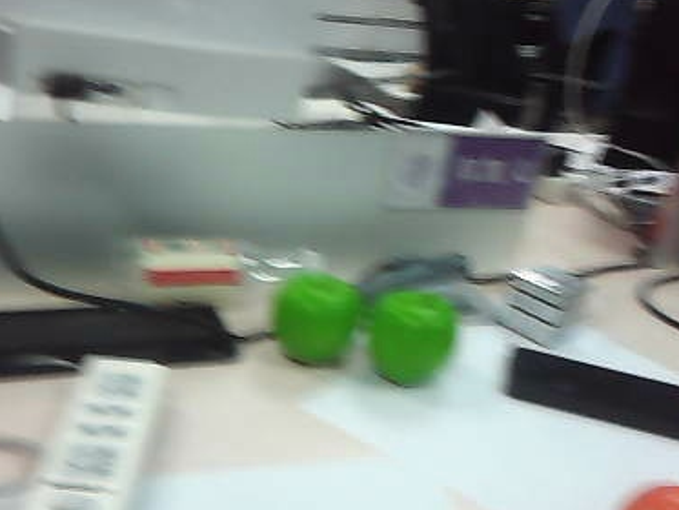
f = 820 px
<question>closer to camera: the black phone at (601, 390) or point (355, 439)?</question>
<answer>point (355, 439)</answer>
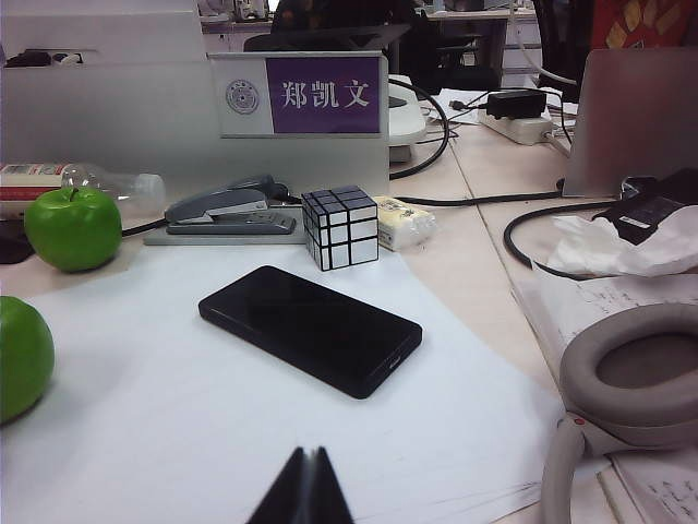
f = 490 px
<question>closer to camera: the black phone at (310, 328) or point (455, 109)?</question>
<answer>the black phone at (310, 328)</answer>
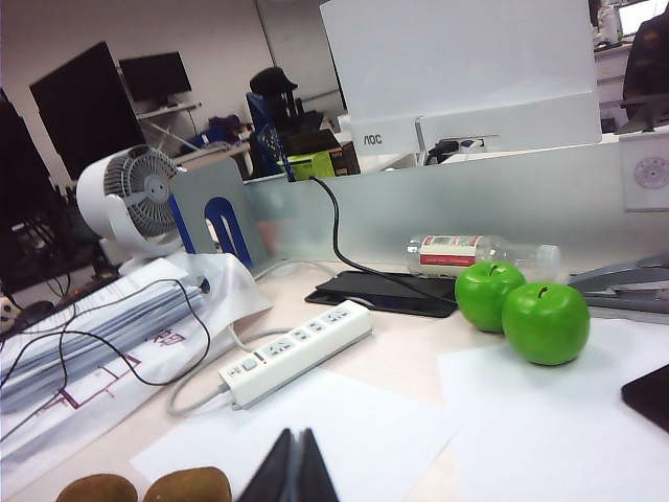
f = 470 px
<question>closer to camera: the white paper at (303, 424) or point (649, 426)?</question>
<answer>point (649, 426)</answer>
